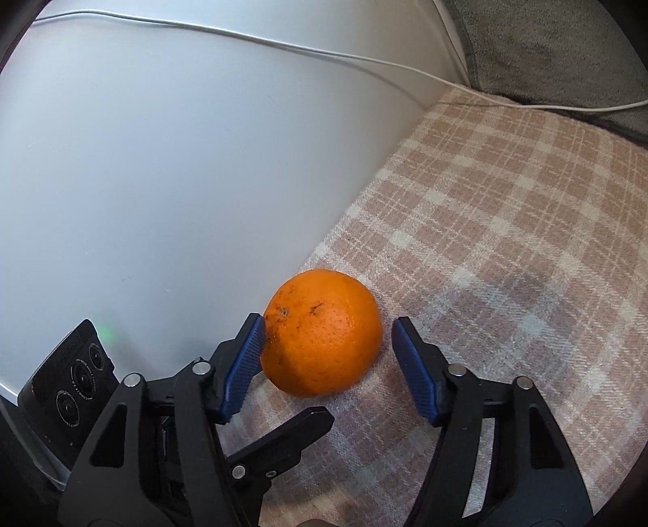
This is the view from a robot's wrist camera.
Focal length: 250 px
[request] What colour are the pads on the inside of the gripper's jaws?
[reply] The pads on the gripper's jaws are blue.
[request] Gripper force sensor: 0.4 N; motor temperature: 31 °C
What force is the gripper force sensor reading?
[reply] The gripper force sensor is reading 0.4 N.
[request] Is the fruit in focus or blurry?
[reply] The fruit is in focus, with the marks on its skin easy to see.
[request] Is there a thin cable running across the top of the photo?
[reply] Yes, a thin white cable runs across the top of the photo.
[request] In this picture, how far from the camera is the orange at (324,337)? Tell me briefly.
[reply] Roughly 10.4 cm.
